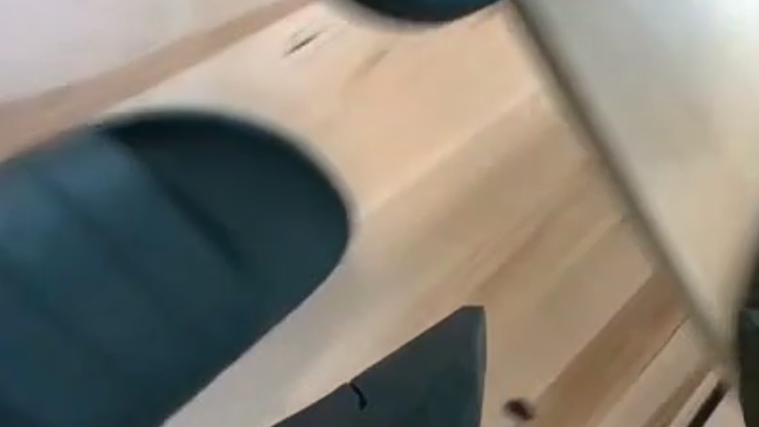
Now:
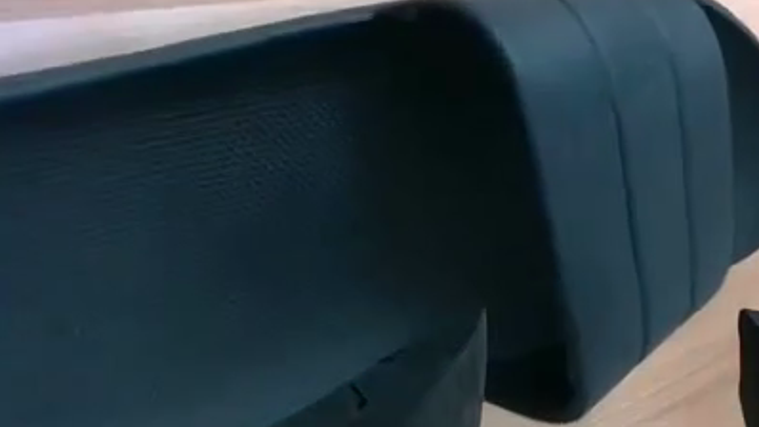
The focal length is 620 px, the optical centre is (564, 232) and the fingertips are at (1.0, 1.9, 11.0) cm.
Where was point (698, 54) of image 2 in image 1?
[109, 183]
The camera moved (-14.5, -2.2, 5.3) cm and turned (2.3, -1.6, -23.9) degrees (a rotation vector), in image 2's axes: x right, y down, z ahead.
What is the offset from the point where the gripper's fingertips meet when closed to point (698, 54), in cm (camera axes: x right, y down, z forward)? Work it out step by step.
Same point in image 1: (109, 183)
Lens distortion: small
Without the rotation = (109, 183) rotated by (-2.3, 1.6, 23.9) degrees = (190, 36)
Parallax in x = 190 - 698 = -508 px
Pixels from centre = 190 - 564 = -374 px
Depth = (focal length * move right - pixels from centre * move ahead) / parallax = (620 * (-14.5) - (-374) * 5.3) / (-508) = (-8990 - (-1982.2)) / (-508) = -7007.8 / (-508) = 13.8 cm
Right of the camera = (x - centre x) * depth / focal length = (698 - 564) * 13.8 / 620 = 3.0 cm
Down from the camera = (y - centre y) * depth / focal length = (54 - 232) * 13.8 / 620 = -4.0 cm
From the fingertips = (right, down, depth) - fingertips = (3.0, -4.0, 13.8) - (1.0, 1.9, 11.0) = (2.0, -5.9, 2.8) cm
Is that point where the fingertips would close? no
